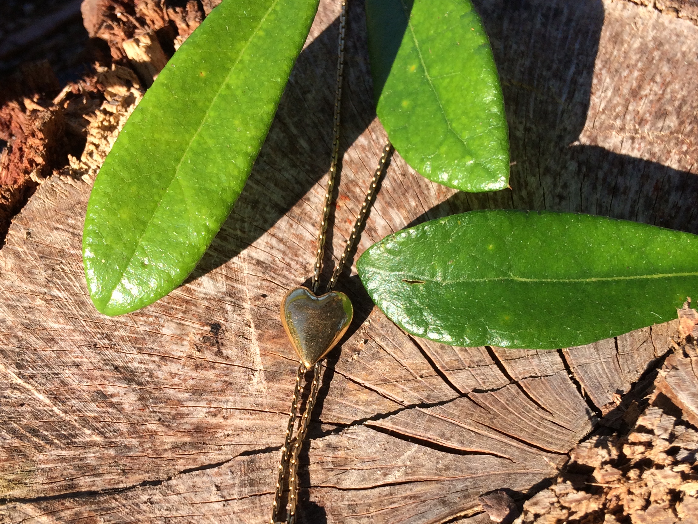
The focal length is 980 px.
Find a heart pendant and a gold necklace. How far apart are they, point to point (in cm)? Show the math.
Heart pendant: pixel (315, 322), depth ≈ 19.9 cm
Gold necklace: pixel (309, 344), depth ≈ 19.9 cm
Gap across the image ≈ 0.5 cm
Depth gap = 19.9 - 19.9 = 0.0 cm
Straight-line distance = sqrt(gap across the image^2 + depth gap^2) = sqrt(0.5^2 + 0.0^2) = 0.5 cm
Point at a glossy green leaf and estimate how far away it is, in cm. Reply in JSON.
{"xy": [196, 137], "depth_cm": 20.0}
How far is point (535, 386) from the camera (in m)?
0.20
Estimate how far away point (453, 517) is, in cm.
19.5
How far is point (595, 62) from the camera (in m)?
0.22
